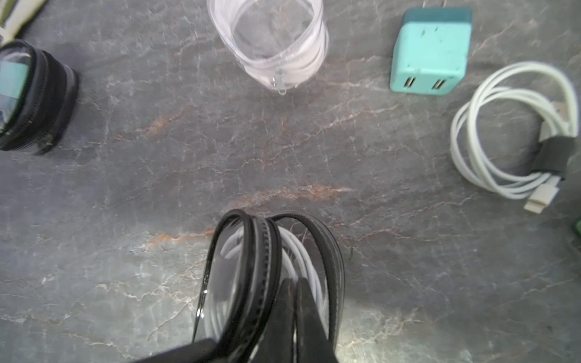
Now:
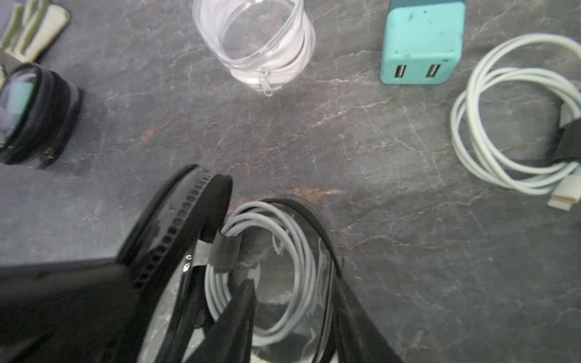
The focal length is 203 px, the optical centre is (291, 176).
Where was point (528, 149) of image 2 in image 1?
[512, 159]
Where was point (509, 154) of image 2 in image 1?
[496, 163]
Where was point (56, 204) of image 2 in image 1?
[59, 193]
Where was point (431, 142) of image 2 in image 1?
[432, 149]
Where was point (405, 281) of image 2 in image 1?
[404, 268]
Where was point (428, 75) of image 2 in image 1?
[434, 87]
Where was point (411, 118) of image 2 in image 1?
[416, 125]
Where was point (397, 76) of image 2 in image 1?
[405, 86]
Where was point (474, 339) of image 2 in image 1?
[457, 314]
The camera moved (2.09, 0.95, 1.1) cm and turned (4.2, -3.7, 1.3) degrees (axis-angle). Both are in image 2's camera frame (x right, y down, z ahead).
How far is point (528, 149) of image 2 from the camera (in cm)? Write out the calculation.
Same point in image 1: (512, 159)
Lens distortion: small
Without the rotation = (512, 159) rotated by (-4.2, 3.7, -1.3) degrees = (541, 168)
Parallax in y = 168 − 149 = 19 px
Pixels from centre = 168 − 176 = -8 px
Depth = (focal length × move down − pixels from centre × move ahead) / parallax = (203 × 0.95 − (-8) × 1.1) / 19 = (192.85 − (-8.8)) / 19 = 201.65 / 19 = 10.6 cm
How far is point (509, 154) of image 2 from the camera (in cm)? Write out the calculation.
Same point in image 1: (496, 163)
Lens distortion: small
Without the rotation = (496, 163) rotated by (-4.2, 3.7, -1.3) degrees = (523, 172)
Parallax in y = 172 − 154 = 18 px
Pixels from centre = 172 − 176 = -4 px
Depth = (focal length × move down − pixels from centre × move ahead) / parallax = (203 × 0.95 − (-4) × 1.1) / 18 = (192.85 − (-4.4)) / 18 = 197.25 / 18 = 11.0 cm
